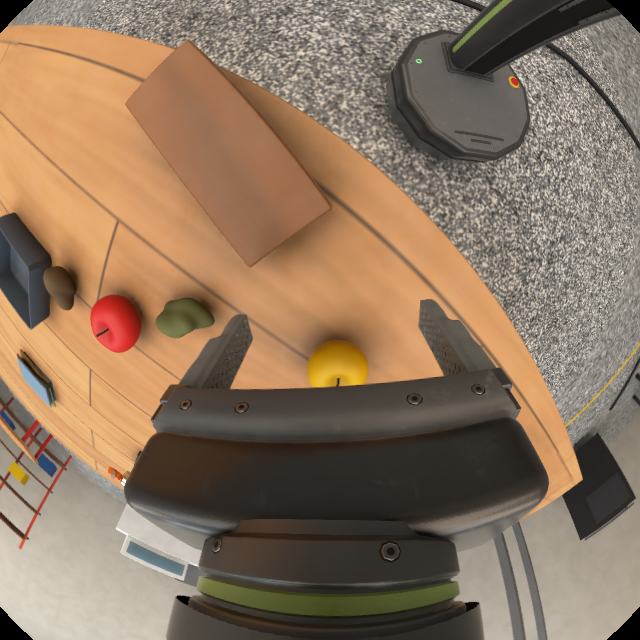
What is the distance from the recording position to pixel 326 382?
213 millimetres

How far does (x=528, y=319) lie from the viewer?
1.148m

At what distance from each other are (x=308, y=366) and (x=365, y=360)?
0.049 m

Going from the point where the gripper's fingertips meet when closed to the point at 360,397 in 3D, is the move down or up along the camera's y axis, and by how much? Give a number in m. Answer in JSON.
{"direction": "down", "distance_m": 0.022}

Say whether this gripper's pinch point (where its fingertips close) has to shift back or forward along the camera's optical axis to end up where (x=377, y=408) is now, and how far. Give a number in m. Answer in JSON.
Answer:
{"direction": "back", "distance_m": 0.097}

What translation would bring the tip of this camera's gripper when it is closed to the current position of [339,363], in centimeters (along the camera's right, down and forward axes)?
(0.7, 3.4, 4.0)

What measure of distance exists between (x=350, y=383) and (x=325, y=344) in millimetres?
39

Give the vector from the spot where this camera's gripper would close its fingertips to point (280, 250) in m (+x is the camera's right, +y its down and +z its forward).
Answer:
(-0.040, -0.056, 0.036)

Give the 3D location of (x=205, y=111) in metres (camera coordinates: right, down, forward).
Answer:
(-0.075, -0.137, 0.119)

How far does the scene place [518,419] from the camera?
0.292 metres

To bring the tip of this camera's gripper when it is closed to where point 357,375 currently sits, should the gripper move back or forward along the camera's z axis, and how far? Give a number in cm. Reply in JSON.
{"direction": "forward", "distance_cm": 4.3}

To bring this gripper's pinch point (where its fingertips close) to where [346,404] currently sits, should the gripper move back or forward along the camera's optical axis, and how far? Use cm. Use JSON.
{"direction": "back", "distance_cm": 9.4}

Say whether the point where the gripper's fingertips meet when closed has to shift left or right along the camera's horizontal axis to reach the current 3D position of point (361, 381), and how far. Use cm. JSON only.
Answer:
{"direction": "right", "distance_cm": 2.6}

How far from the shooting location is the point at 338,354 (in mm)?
206

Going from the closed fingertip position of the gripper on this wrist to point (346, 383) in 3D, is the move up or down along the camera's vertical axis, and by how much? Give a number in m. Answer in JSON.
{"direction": "down", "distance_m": 0.054}

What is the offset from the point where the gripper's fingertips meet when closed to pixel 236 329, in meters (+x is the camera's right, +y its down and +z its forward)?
(-0.057, 0.005, -0.017)

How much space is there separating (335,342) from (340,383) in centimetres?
3.6

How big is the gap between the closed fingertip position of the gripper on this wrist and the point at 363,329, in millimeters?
74

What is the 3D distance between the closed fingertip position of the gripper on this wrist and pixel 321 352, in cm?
5.6

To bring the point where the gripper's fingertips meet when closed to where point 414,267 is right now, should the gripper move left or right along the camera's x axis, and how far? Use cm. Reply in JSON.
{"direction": "right", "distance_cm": 6.9}
